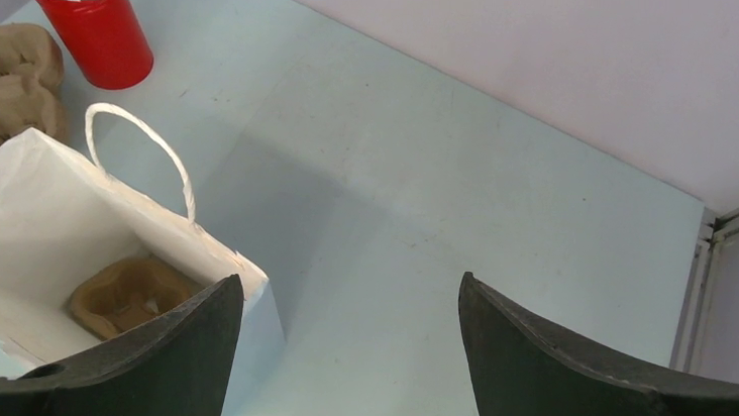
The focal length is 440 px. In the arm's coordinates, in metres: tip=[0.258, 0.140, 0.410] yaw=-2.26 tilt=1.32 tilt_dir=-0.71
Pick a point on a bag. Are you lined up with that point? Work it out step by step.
Bag: pixel (36, 220)
Going straight down, the gripper lands at: (323, 389)
Gap right in the picture: about -0.246 m
Gap up in the picture: about 0.113 m
Picture right, in the arm's axes = (cos(yaw), sin(yaw)) = (cos(-2.26), sin(-2.26)) = (-0.636, -0.772)
Picture up, in the arm's axes = (-sin(yaw), cos(yaw)) = (0.772, -0.636)
Move = gap right * picture right + gap up * picture up = -0.246 * (-0.636, -0.772) + 0.113 * (0.772, -0.636) = (0.244, 0.118) m
Target = tip + move = (0.258, 0.140) + (0.244, 0.118) = (0.502, 0.258) m
Distance to move = sqrt(0.244^2 + 0.118^2) = 0.271 m
Lined up (within 0.02 m)? 0.271 >= 0.02, so no
